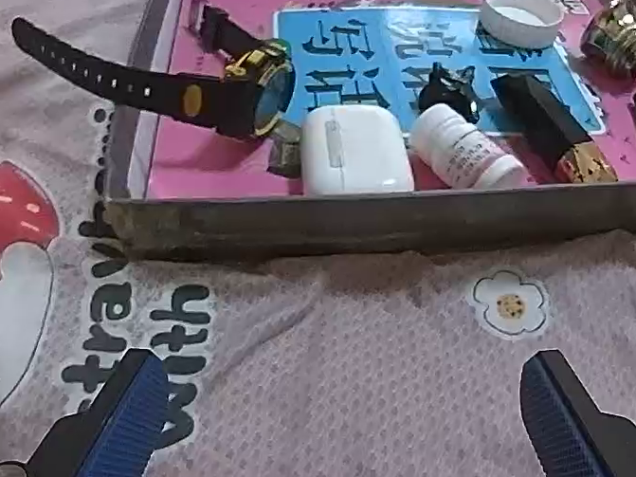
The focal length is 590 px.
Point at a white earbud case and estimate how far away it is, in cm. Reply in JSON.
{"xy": [355, 152], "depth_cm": 23.5}
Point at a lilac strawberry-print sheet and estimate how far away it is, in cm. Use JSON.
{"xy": [360, 408], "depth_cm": 19.9}
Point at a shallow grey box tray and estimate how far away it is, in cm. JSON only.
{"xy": [436, 213], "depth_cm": 22.1}
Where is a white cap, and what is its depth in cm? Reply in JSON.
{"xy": [518, 16], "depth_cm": 34.0}
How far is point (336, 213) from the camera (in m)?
0.216
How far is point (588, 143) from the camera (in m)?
0.245
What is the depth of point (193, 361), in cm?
20.2
